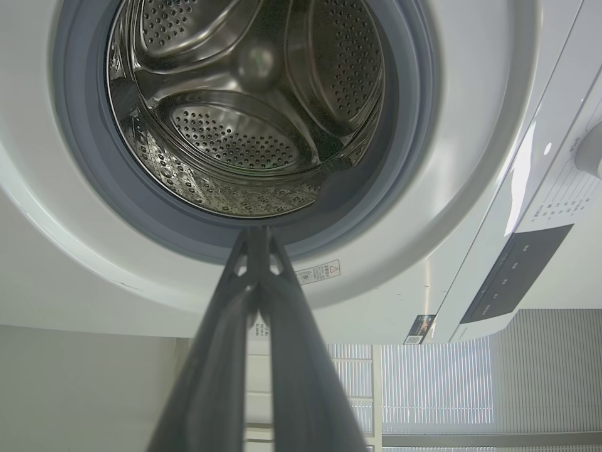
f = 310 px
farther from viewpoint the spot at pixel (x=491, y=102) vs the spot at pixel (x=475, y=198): the spot at pixel (x=475, y=198)
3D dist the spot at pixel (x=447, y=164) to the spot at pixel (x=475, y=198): 0.043 m
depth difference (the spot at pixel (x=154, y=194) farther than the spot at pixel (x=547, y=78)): 0.103 m
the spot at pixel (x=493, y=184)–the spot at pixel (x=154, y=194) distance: 0.362 m
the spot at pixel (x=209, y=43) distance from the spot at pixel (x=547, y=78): 0.547 m
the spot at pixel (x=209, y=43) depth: 0.571 m
